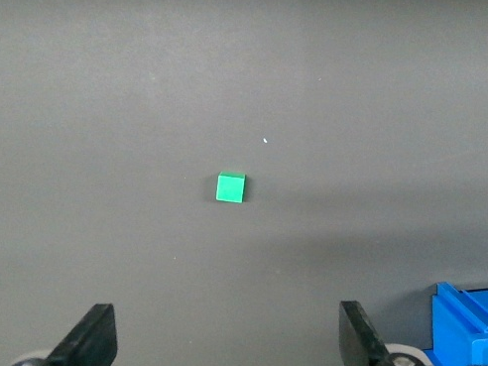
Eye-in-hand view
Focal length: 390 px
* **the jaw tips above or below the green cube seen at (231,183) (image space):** below
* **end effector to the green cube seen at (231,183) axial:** 39.0 cm
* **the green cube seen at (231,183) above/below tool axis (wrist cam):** 2.8 cm up
